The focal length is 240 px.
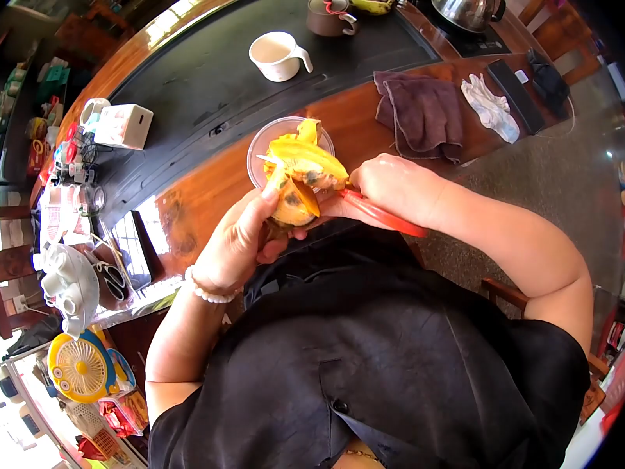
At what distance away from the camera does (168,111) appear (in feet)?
1.300

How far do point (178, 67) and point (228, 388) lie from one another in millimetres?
612

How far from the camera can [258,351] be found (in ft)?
0.715

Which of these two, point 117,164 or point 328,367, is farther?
point 117,164

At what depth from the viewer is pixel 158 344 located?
23.4cm

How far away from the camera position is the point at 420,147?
0.325 metres

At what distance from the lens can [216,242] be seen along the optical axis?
8.49 inches

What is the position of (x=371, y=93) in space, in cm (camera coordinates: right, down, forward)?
(10.0, -22.8, 33.4)

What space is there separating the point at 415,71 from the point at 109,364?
112.2 cm

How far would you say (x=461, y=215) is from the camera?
0.185m

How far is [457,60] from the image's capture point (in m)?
0.308

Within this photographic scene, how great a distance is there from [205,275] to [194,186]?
0.229 meters

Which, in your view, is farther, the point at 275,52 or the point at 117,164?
the point at 117,164

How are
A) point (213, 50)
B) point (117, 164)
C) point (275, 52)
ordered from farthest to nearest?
point (117, 164)
point (213, 50)
point (275, 52)

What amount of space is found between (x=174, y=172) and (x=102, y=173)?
0.892 feet

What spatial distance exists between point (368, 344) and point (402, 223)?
0.114 meters

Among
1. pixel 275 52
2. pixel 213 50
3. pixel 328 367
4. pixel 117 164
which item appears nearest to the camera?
pixel 328 367

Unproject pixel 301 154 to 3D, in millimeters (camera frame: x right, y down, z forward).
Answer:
(-11, -85, 246)

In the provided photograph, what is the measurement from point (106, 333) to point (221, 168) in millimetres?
683

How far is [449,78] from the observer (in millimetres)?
310

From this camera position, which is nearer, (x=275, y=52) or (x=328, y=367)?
(x=328, y=367)

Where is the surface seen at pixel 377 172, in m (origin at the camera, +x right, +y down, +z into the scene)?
(0.066, -0.061, 0.229)

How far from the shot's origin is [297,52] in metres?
0.291
